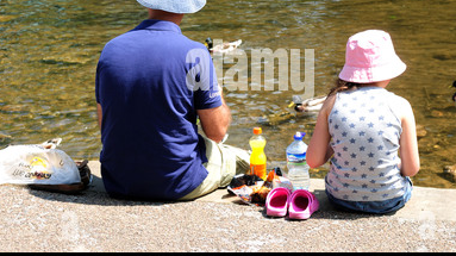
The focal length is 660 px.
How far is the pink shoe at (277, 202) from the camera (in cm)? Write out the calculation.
Opposite edges: (278, 187), (278, 217)
True size parallel to the image plane ≈ 22.0 cm
Size in pixels = 217 − 187 = 30 px
Distance = focal length × true size ÷ size in pixels = 660 × 22.0 ÷ 30 = 484.0 cm
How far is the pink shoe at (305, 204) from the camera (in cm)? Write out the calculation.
Opposite edges: (288, 205), (319, 205)
True size parallel to the image plane ≈ 21.7 cm
Size in pixels = 319 − 288 = 31 px
Distance = focal length × true size ÷ size in pixels = 660 × 21.7 ÷ 31 = 462.0 cm
